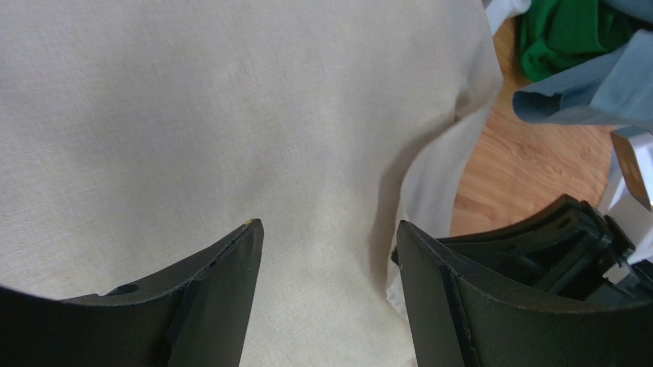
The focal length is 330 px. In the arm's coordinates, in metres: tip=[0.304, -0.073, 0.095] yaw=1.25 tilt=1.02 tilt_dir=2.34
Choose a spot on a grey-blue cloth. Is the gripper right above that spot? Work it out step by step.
Grey-blue cloth: pixel (588, 83)
Spot straight below the gripper: (252, 212)
Gap right in the image ≈ 0.308 m
Gap up in the image ≈ 0.119 m
Image right, in the arm's axes = (cos(yaw), sin(yaw)) = (cos(1.25), sin(1.25)) = (0.315, 0.949)
Image up, in the arm's axes = (-sin(yaw), cos(yaw)) = (-0.949, 0.315)
Move = gap right × image right + gap up × image up = 0.308 × (0.315, 0.949) + 0.119 × (-0.949, 0.315) = (-0.016, 0.330) m
Goal = tip + move = (0.304, -0.073) + (-0.016, 0.330) = (0.288, 0.257) m
Distance to move = √((-0.016)² + 0.330²) = 0.330 m
Lined up (within 0.02 m)? 0.330 ≥ 0.02, so no
